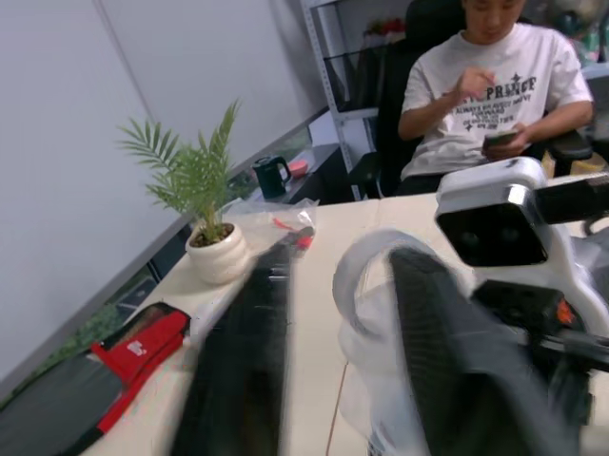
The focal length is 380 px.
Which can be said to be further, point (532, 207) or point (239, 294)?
point (532, 207)

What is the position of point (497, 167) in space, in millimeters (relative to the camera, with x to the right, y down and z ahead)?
(88, -28, 169)

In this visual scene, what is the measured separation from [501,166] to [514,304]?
0.06m

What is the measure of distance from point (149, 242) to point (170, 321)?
1.394 feet

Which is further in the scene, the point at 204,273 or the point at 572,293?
the point at 204,273

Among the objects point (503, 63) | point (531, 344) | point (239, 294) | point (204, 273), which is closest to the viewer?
point (239, 294)

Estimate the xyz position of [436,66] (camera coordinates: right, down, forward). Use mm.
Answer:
(430, -526, 1203)

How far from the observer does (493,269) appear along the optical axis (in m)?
0.19

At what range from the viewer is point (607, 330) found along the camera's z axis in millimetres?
169

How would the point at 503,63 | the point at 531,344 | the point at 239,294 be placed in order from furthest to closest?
the point at 503,63 > the point at 531,344 > the point at 239,294

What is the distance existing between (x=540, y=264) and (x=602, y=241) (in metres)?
0.08

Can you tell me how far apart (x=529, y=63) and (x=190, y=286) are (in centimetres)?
113.9

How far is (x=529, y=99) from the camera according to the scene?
1.11 metres

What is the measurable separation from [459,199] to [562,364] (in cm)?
7.8

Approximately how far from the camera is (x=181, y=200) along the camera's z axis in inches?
22.45

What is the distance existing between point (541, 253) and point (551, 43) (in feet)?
4.10

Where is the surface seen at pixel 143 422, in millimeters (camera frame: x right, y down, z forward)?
(-180, 219, 425)

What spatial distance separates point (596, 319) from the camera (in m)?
0.17

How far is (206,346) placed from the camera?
0.07 metres

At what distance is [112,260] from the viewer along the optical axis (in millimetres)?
816

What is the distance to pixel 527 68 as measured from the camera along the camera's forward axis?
1.10 meters

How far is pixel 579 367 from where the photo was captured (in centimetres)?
14.9

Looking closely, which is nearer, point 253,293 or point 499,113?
point 253,293
